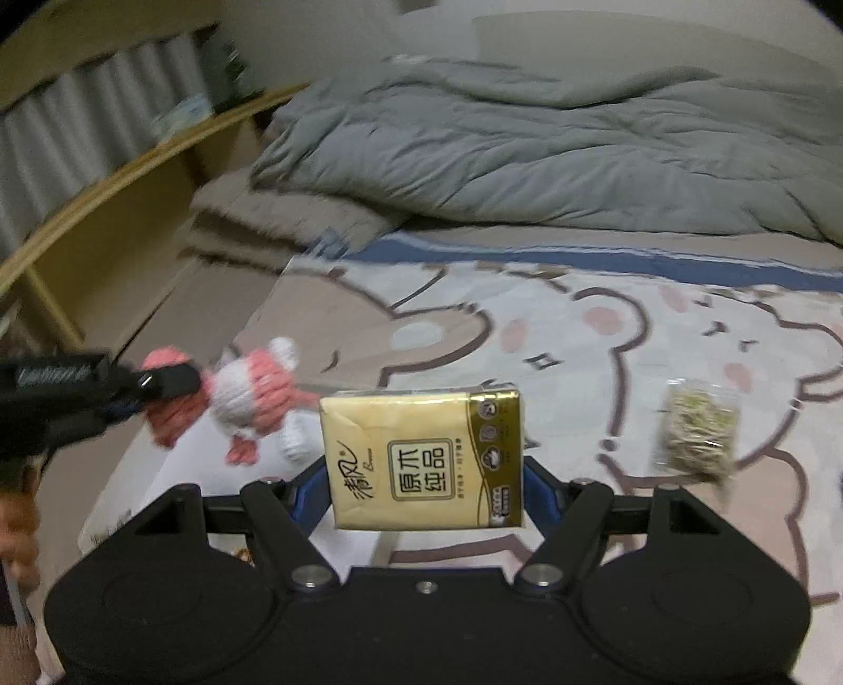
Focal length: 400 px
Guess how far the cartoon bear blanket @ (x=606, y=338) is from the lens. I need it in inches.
15.3 inches or so.

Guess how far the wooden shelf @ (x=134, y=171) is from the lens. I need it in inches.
21.8 inches or so.

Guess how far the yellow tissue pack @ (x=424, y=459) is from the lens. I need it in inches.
4.7 inches or so.

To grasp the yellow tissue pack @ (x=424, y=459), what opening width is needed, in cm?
6.2 centimetres wide.

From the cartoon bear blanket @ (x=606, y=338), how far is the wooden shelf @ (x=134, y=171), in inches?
Somewhere around 34.6 inches.

